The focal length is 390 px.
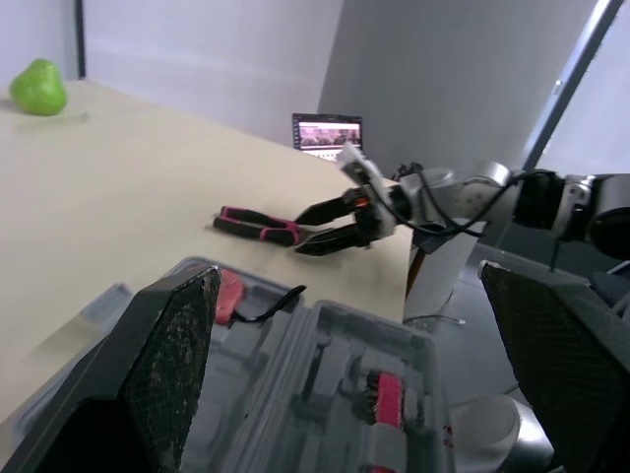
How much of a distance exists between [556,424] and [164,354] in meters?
0.074

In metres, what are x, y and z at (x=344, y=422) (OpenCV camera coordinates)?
(0.016, 0.122, 0.254)

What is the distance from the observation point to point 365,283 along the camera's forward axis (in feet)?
1.348

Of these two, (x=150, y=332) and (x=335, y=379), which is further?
(x=335, y=379)

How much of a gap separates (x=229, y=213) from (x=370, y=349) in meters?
0.231

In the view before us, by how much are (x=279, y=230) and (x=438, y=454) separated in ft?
0.887

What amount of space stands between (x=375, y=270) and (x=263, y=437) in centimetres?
25.0

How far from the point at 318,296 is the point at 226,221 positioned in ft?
0.461

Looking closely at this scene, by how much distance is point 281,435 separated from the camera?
230 mm

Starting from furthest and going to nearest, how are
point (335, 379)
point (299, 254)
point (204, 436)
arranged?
point (299, 254), point (335, 379), point (204, 436)

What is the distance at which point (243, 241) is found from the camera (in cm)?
42.5

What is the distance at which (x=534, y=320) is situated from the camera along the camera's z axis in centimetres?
8.1

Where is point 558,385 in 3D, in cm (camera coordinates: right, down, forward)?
(4.5, 2.8, 7.2)

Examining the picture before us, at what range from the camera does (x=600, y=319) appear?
0.218ft

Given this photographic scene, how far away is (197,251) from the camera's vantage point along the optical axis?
1.259 ft

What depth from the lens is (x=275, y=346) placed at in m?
0.286

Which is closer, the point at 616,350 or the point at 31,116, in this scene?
the point at 616,350

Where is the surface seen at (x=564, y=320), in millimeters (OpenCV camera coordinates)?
(45, 15, 71)

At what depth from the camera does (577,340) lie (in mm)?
67

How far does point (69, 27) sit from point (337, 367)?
3.215 ft

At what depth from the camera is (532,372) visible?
0.081 metres

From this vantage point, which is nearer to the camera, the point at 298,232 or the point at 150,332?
the point at 150,332

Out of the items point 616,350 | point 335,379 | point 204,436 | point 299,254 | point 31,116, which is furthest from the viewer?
point 31,116
